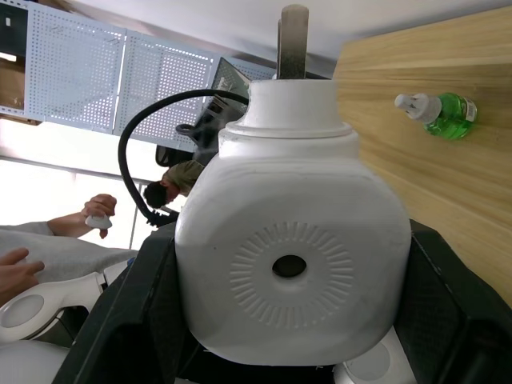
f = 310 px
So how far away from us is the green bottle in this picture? Approx. 31.4cm.
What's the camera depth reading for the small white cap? Approx. 30.8cm.
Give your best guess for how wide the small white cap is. Approx. 2.5cm.
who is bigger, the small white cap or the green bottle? The green bottle.
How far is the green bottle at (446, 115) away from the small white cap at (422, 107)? Approx. 3.0cm.
